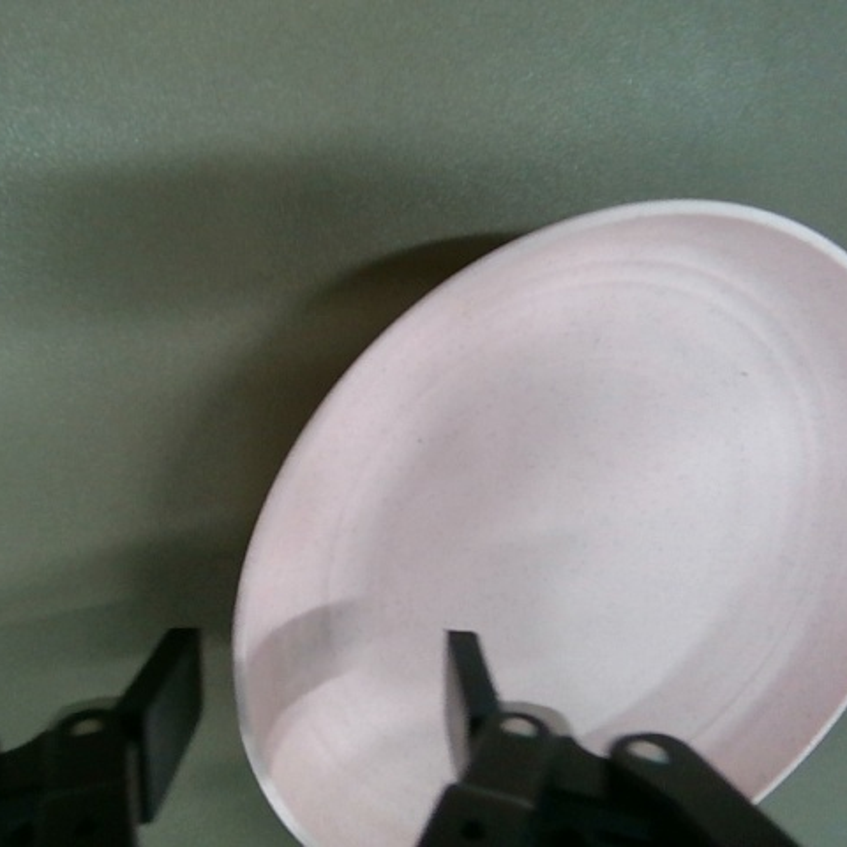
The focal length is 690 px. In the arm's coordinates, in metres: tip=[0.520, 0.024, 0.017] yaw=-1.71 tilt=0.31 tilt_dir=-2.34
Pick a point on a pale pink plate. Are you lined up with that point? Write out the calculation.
Pale pink plate: at (627, 457)
Spot straight below the gripper: (311, 661)
Offset right in the image ~ 0.094 m
Offset up in the image ~ 0.043 m
Image right, in the arm's axes = (cos(yaw), sin(yaw)) = (cos(-1.71), sin(-1.71)) = (-0.139, -0.990)
Image up, in the arm's axes = (-sin(yaw), cos(yaw)) = (0.990, -0.139)
Move = offset right * image right + offset up * image up = 0.094 * (-0.139, -0.990) + 0.043 * (0.990, -0.139) = (0.030, -0.099) m
Goal = tip + move = (0.520, 0.024) + (0.030, -0.099) = (0.550, -0.075) m
Distance to move = sqrt(0.030**2 + (-0.099)**2) = 0.103 m
Lined up (within 0.02 m)? 0.103 >= 0.02, so no
